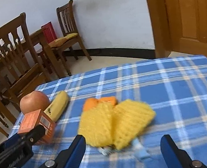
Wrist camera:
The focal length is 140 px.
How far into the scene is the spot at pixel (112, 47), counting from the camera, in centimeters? Roughly 169.7 centimeters from the viewpoint.
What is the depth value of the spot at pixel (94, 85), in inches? I'd estimate 13.2 inches.
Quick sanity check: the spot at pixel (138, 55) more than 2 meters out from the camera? no
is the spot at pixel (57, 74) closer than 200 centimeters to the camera yes
